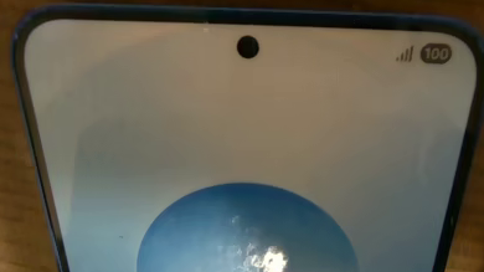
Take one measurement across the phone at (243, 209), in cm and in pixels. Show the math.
Actual size ≈ 7.6 cm
Opposite edges: (46, 209), (458, 209)
Apparent size = 458 − 46 = 412 px
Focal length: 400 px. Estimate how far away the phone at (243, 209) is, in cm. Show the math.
Distance = focal length × actual size / apparent size = 400 × 7.6 / 412 = 7.4 cm
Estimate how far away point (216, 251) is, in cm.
7.6
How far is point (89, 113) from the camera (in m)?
0.067
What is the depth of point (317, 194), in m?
0.071
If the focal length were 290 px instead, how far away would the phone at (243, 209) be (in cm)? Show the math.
Distance = focal length × actual size / apparent size = 290 × 7.6 / 412 = 5.3 cm
